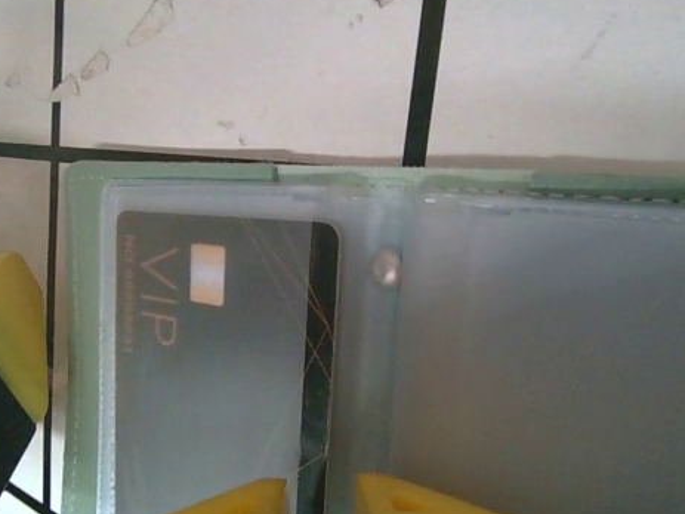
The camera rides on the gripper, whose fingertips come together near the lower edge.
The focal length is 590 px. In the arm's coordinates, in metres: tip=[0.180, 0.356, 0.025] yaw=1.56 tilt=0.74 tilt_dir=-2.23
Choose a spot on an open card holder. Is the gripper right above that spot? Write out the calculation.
Open card holder: pixel (576, 375)
Where the gripper would land: (352, 489)
Error right in the picture ≈ 0.036 m
Error up in the picture ≈ 0.022 m
Picture right, in the arm's axes = (cos(yaw), sin(yaw)) = (cos(1.56), sin(1.56)) = (0.011, 1.000)
Picture up, in the arm's axes = (-sin(yaw), cos(yaw)) = (-1.000, 0.011)
Move = error right × picture right + error up × picture up = 0.036 × (0.011, 1.000) + 0.022 × (-1.000, 0.011) = (-0.022, 0.036) m
Target = tip + move = (0.180, 0.356) + (-0.022, 0.036) = (0.158, 0.392) m
Length of the move = √((-0.022)² + 0.036²) = 0.042 m
Lined up (within 0.02 m)? 0.042 ≥ 0.02, so no
